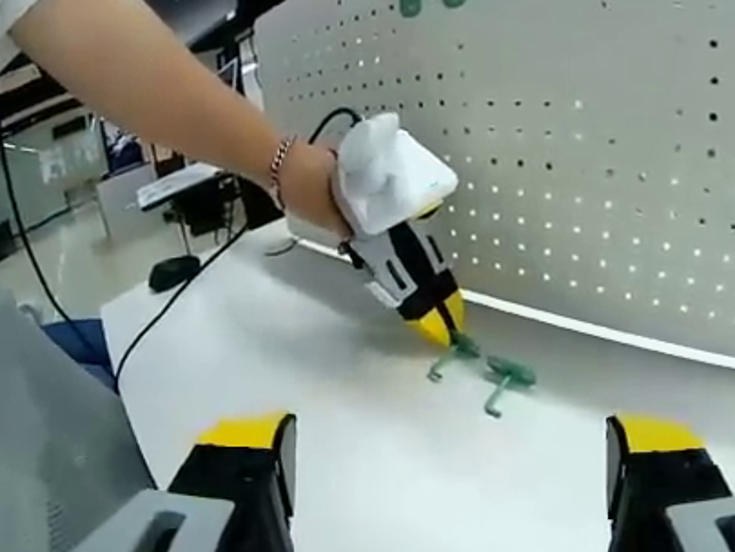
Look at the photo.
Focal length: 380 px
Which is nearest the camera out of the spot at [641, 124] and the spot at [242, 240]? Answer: spot at [641, 124]
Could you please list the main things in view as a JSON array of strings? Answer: ["pegboard", "white table", "green hooks", "hand-held gripper with yellow tips", "person's arm", "bracelet", "black cable"]
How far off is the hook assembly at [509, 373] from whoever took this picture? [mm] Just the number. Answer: 285
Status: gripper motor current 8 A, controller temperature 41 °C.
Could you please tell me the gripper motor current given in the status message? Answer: 8 A
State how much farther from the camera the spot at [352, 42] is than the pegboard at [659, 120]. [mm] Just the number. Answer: 174
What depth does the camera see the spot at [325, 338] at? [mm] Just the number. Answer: 392
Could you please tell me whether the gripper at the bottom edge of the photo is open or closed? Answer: It is open.
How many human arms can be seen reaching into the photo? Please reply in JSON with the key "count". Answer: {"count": 1}
